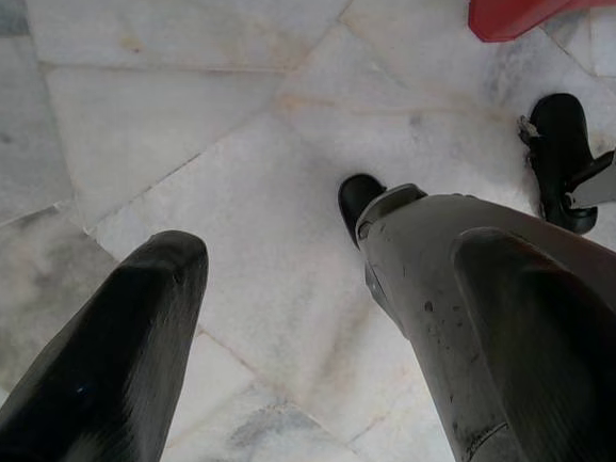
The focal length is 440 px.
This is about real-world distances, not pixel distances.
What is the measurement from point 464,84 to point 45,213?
621 mm

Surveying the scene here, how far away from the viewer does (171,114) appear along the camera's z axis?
1.952 ft

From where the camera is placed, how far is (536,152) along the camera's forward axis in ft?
1.951

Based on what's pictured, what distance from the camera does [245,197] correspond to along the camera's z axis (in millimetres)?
615

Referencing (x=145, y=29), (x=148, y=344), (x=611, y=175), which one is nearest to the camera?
(x=148, y=344)

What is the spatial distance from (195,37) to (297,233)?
300 mm

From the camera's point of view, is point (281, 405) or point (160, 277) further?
point (281, 405)

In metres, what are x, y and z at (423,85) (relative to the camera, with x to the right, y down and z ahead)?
(0.157, -0.197, 0.587)

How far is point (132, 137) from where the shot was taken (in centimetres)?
60.1

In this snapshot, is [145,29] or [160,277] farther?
[145,29]

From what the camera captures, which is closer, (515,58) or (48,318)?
(515,58)

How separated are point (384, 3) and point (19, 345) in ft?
2.413

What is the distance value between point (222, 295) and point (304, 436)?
26.0cm

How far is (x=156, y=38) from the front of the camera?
0.578m

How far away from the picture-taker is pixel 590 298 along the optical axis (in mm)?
70

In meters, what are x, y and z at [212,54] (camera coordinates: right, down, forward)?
(-0.129, -0.238, 0.581)

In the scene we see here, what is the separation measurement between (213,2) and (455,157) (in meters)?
0.389

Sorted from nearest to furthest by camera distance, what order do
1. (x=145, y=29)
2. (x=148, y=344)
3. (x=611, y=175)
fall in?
(x=148, y=344), (x=611, y=175), (x=145, y=29)

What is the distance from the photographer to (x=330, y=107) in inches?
23.31

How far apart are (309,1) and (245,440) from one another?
65.1 cm

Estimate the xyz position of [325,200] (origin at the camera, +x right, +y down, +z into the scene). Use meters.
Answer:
(0.025, -0.043, 0.614)

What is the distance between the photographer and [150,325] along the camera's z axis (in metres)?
0.065

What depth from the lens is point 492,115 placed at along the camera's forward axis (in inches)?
23.35
